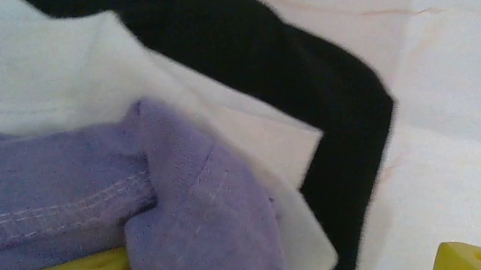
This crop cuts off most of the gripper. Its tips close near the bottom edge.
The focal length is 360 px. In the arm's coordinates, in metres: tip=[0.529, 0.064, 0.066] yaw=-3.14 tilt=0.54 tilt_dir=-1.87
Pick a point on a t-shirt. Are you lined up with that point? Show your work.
T-shirt: pixel (203, 229)
Where the gripper would land: (275, 228)
Gap right in the image ≈ -0.022 m
Gap up in the image ≈ 0.014 m
Image right, in the arm's axes = (cos(yaw), sin(yaw)) = (cos(-3.14), sin(-3.14)) = (-1.000, -0.002)
Image up, in the arm's axes = (-sin(yaw), cos(yaw)) = (0.002, -1.000)
Move = gap right × image right + gap up × image up = -0.022 × (-1.000, -0.002) + 0.014 × (0.002, -1.000) = (0.022, -0.014) m
New position = tip + move = (0.529, 0.064) + (0.022, -0.014) = (0.551, 0.050) m
Distance to move = √(0.022² + (-0.014)²) = 0.026 m
Lined up (within 0.02 m)? 0.026 ≥ 0.02, so no
